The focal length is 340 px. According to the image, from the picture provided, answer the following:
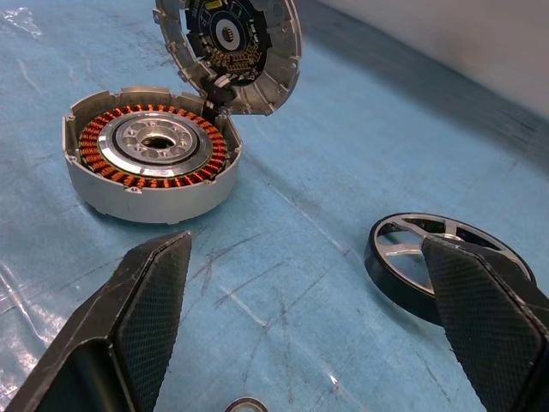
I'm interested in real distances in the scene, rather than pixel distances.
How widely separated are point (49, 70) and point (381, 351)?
0.30m

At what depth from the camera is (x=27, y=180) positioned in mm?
180

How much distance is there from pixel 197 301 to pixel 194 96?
0.422 ft

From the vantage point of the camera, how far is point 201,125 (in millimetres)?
203

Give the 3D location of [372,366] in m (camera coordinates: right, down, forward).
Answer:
(0.046, 0.070, 0.152)

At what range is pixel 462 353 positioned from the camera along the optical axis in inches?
3.20

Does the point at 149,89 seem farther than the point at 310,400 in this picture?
Yes

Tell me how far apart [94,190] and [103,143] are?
0.03 meters

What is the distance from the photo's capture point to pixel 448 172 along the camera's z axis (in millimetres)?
298

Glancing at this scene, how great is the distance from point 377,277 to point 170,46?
172 millimetres

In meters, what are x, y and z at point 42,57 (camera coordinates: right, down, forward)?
(-0.187, -0.125, 0.273)

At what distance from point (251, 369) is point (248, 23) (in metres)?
0.16

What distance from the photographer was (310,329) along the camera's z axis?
0.518 feet

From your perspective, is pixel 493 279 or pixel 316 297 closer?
pixel 493 279

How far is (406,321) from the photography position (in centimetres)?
17.4

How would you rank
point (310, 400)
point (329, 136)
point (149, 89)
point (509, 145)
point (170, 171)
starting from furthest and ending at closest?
1. point (509, 145)
2. point (329, 136)
3. point (149, 89)
4. point (170, 171)
5. point (310, 400)

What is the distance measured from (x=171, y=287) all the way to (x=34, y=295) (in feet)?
0.30

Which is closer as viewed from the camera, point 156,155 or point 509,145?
point 156,155

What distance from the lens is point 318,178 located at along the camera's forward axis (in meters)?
0.24

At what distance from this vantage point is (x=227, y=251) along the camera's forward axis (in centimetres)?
17.8

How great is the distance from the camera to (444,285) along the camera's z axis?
3.58 inches

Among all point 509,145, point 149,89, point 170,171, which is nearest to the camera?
point 170,171

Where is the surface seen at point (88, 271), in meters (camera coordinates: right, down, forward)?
(-0.082, 0.028, 0.151)
